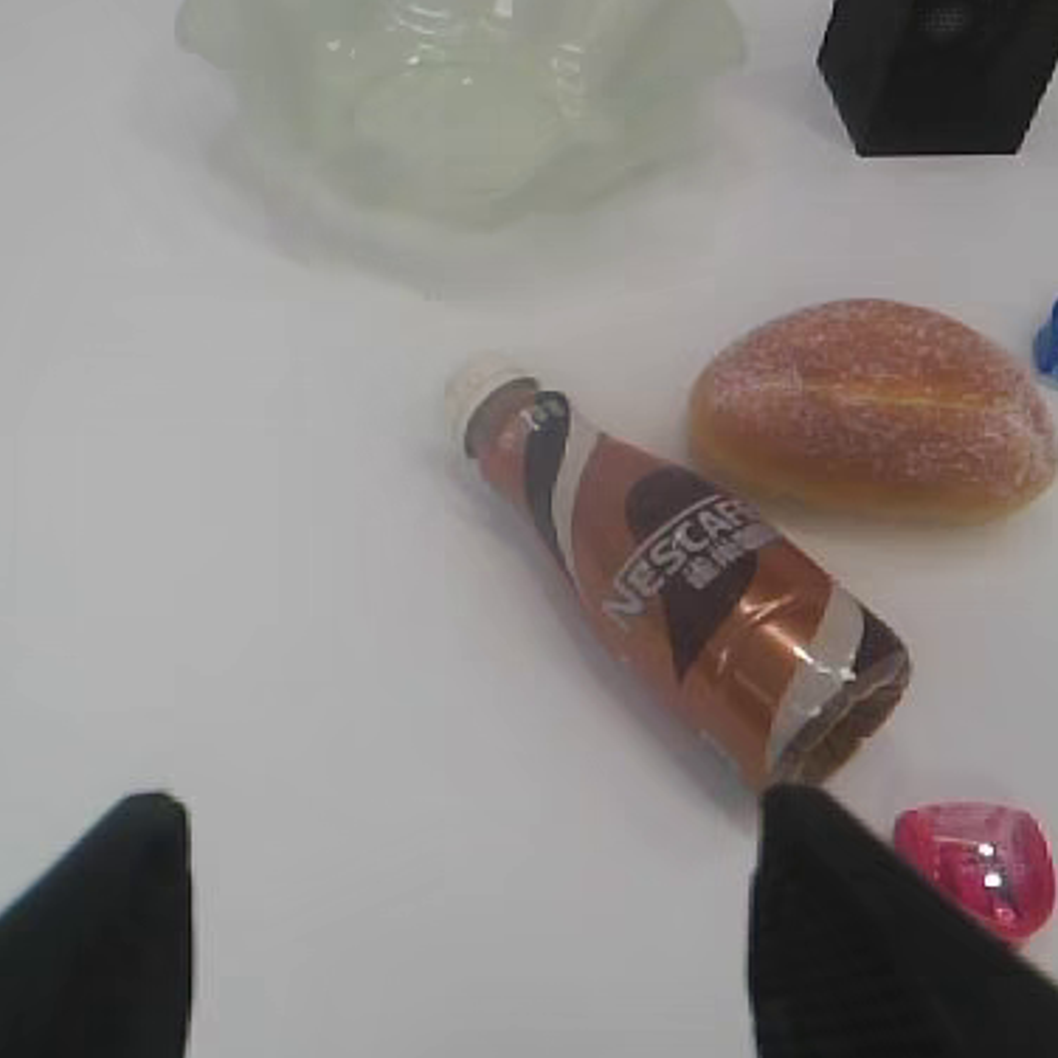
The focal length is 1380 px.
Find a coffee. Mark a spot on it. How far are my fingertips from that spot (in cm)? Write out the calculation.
Where the fingertips would meet: at (471, 890), depth ≈ 12.0 cm
Coffee: at (682, 572), depth ≈ 37.9 cm
Forward = object depth - fingertip depth = 37.9 - 12.0 = 25.9 cm
Right of the fingertips ≈ 6.3 cm
Down from the fingertips ≈ -1.9 cm
Straight-line distance = √(forward² + right² + down²) = √(25.9² + 6.3² + (-1.9)²) = 26.7 cm
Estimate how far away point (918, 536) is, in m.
0.46
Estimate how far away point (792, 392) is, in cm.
43.4
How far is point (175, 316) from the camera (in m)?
0.51
